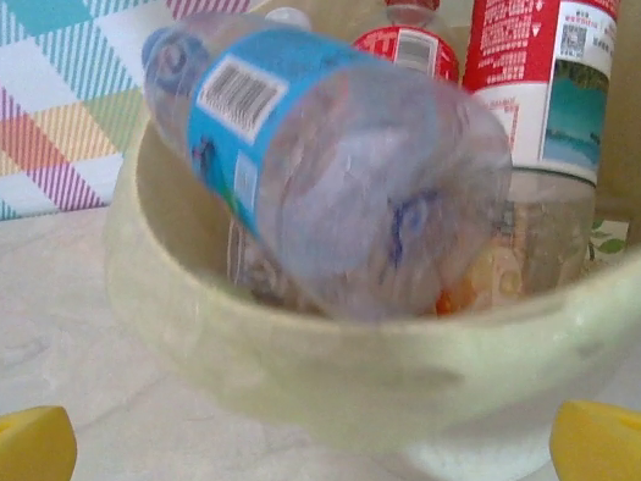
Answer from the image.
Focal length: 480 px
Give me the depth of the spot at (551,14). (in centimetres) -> I'd say 20.3 cm.
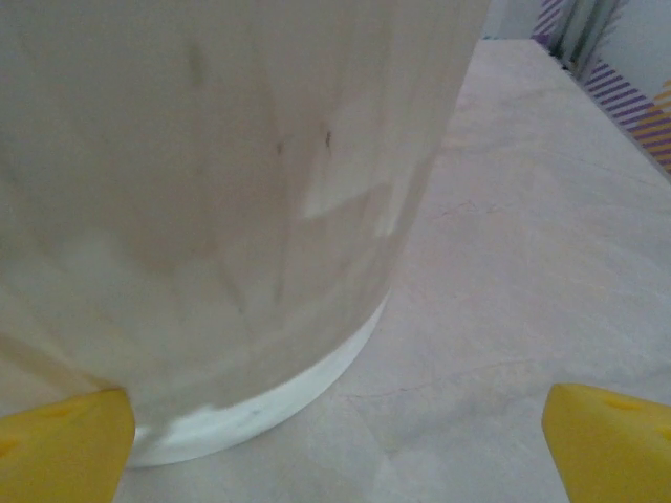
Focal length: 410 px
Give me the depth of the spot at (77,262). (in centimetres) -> I'd say 6.3 cm.
